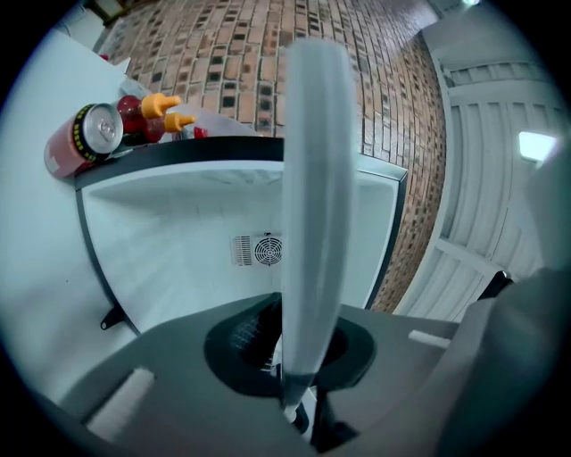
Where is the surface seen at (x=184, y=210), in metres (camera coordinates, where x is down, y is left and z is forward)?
(-0.042, 0.243, 0.280)

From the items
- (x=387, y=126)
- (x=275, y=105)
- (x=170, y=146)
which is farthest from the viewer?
(x=387, y=126)

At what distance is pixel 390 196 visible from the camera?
157 mm

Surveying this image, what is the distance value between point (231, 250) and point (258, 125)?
0.41 m

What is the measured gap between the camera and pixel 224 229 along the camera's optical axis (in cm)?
32.0

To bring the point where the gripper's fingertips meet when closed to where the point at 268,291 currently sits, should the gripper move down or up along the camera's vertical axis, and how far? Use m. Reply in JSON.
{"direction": "down", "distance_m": 0.150}

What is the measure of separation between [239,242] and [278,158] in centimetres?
27.1

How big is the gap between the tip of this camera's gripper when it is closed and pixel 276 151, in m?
0.12

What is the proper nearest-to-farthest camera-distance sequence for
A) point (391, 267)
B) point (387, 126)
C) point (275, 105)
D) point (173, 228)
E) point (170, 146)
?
point (170, 146) < point (173, 228) < point (275, 105) < point (387, 126) < point (391, 267)

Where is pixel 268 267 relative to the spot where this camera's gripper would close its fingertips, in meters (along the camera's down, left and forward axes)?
(0.062, 0.056, 0.266)

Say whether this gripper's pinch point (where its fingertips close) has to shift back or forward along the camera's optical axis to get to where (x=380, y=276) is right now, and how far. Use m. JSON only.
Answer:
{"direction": "forward", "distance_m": 0.083}

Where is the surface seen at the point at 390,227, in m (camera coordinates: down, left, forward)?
(0.000, -0.153, 0.166)

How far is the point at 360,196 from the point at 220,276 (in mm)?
396

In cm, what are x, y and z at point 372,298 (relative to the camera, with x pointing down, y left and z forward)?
(13.3, -16.4, 20.8)

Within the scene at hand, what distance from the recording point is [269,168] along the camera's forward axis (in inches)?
4.57

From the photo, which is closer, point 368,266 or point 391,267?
point 368,266

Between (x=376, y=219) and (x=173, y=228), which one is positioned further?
(x=173, y=228)

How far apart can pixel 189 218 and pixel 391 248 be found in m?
0.42

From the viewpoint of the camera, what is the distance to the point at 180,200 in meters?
0.27

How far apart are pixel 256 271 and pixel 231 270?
7.2 centimetres

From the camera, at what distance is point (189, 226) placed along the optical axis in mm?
296

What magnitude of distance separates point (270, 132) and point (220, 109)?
0.622ft

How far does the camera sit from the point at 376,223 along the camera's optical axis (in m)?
0.18

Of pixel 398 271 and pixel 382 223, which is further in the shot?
pixel 398 271

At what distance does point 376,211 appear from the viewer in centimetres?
17.9

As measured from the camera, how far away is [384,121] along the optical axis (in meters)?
0.45

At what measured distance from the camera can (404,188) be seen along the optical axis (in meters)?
0.15
